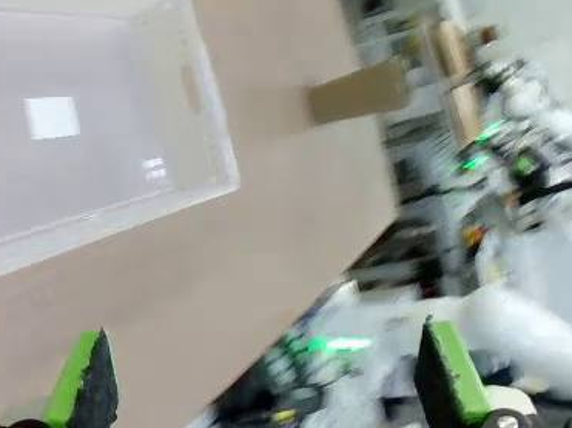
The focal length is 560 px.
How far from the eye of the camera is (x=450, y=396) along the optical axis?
10.5cm

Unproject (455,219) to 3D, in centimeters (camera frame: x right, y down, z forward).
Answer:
(81.5, 3.4, 260.5)

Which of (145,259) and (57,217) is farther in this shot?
(145,259)

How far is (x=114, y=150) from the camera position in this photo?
0.49 metres

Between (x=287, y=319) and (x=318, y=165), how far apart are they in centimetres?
26.5

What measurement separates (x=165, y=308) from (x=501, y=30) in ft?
16.02

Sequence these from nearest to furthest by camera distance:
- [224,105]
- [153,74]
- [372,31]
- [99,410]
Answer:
[99,410] < [153,74] < [224,105] < [372,31]

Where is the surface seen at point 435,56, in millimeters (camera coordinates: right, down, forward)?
(706, -725, 2475)

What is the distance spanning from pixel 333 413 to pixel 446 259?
174.3cm

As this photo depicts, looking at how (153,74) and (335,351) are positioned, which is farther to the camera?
(335,351)

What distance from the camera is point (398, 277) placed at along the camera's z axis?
2.78 metres

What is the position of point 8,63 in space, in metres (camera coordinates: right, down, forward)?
(-0.223, -0.118, 0.399)

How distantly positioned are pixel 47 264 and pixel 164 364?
0.513ft

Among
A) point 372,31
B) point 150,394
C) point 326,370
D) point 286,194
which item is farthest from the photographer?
point 372,31

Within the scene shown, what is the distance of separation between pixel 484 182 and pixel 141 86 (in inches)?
88.58

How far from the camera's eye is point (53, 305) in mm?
406

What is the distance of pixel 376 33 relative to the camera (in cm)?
444.0

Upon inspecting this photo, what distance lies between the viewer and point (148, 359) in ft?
1.60

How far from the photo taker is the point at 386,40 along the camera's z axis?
4.41 m

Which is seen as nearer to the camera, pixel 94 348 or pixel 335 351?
pixel 94 348

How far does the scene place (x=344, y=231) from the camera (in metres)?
0.91

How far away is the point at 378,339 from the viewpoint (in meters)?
1.04

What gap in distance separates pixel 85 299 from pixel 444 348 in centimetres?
37.8
